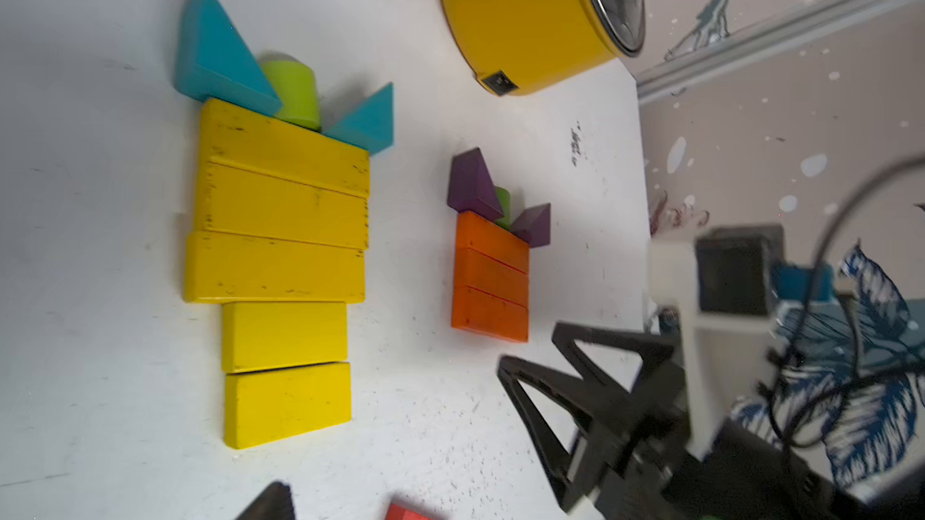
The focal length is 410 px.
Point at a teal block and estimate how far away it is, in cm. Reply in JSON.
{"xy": [218, 69], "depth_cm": 18.2}
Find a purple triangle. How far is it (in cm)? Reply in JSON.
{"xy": [471, 187], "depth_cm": 31.8}
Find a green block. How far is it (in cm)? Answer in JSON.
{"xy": [503, 222], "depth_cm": 36.3}
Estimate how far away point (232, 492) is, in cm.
19.2
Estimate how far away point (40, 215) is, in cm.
15.6
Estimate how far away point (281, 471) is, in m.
0.210
